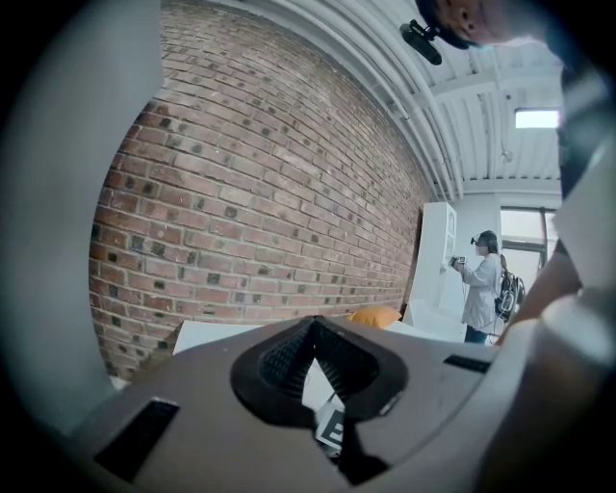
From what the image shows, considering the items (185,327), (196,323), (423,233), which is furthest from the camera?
(423,233)

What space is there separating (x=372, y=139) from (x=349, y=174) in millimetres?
443

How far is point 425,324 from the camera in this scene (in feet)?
3.164

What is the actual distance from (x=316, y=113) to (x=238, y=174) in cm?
54.1

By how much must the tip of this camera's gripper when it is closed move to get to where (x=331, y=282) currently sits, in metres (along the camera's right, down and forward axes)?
(0.106, 0.138, 0.629)

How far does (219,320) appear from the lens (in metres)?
0.453

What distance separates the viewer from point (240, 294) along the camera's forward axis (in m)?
0.493

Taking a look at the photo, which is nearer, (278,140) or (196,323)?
(196,323)

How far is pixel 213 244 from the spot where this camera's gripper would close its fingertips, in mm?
464

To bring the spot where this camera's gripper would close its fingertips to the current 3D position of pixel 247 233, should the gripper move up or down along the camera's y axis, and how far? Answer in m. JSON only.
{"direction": "up", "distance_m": 0.098}

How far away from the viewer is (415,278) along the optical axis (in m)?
1.296

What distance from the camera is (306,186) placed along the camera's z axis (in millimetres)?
608

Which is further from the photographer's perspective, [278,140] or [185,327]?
[278,140]

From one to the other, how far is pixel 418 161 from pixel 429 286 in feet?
4.985

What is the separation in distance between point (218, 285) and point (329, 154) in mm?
764

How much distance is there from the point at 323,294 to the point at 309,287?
0.104m

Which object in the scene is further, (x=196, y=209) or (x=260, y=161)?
(x=260, y=161)

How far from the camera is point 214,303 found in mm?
442

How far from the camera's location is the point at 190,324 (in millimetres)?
374

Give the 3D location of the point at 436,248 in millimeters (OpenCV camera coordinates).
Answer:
(1260, 30, 1180)

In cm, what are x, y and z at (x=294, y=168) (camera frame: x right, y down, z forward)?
(-6.6, -32.8, 56.7)

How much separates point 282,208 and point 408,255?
4.491 feet

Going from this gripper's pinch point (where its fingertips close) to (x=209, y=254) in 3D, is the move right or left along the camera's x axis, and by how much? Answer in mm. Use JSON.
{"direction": "left", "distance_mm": 341}

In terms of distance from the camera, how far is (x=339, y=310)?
2.604ft

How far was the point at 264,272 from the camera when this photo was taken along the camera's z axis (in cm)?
53.8

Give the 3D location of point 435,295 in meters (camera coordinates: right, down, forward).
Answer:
(1.233, 0.484, 1.125)

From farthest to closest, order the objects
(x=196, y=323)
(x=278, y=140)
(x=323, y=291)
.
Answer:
(x=323, y=291)
(x=278, y=140)
(x=196, y=323)
